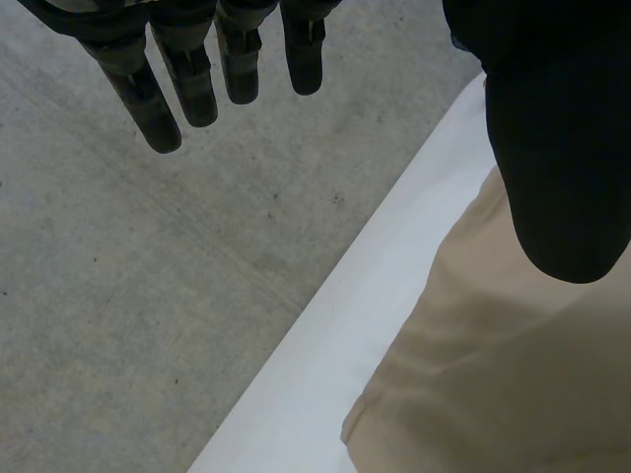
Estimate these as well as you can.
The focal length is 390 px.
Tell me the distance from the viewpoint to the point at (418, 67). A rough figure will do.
Close to 85 centimeters.
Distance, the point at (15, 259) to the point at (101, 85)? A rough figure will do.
I get 30 centimeters.
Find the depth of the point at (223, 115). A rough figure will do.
Roughly 69 centimeters.
